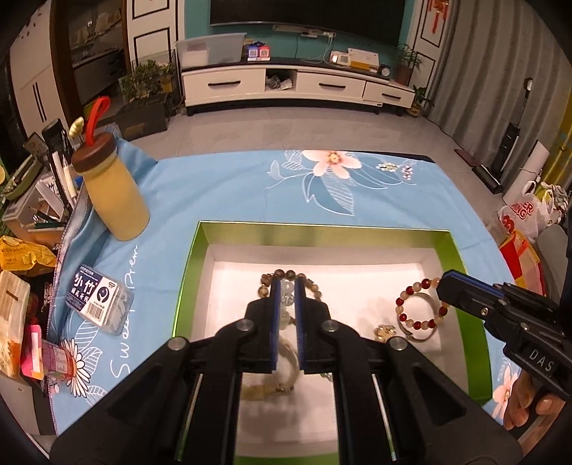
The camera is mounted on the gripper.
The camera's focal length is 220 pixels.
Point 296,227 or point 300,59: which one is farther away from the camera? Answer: point 300,59
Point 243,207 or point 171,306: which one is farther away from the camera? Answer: point 243,207
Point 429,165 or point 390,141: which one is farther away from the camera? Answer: point 390,141
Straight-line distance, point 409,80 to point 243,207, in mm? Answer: 2476 millimeters
